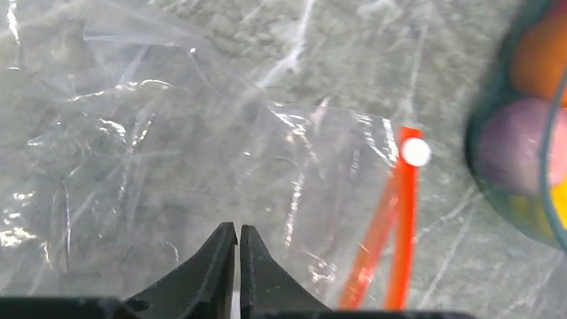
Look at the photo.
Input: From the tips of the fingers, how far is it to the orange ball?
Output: About 31.9 cm straight-line.
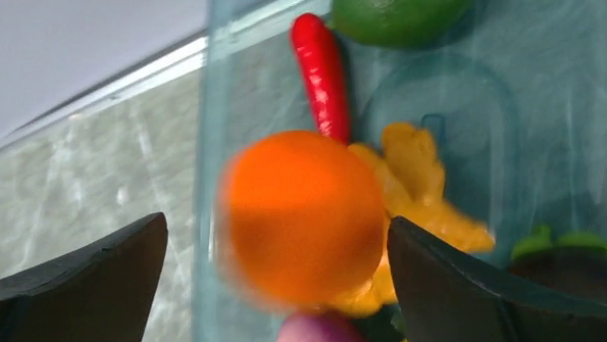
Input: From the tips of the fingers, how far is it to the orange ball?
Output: About 1.5 cm straight-line.
